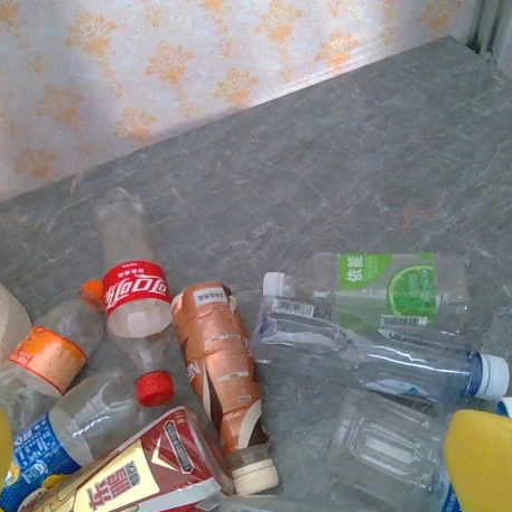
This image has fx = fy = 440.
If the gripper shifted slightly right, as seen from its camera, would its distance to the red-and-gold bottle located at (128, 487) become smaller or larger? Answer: larger
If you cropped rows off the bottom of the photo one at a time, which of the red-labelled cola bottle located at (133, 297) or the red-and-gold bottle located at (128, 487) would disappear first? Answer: the red-and-gold bottle
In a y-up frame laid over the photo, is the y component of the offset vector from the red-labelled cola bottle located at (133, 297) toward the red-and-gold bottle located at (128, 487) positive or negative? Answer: negative
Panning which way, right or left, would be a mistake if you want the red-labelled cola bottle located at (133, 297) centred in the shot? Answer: right
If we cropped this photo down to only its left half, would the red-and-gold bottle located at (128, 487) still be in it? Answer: yes
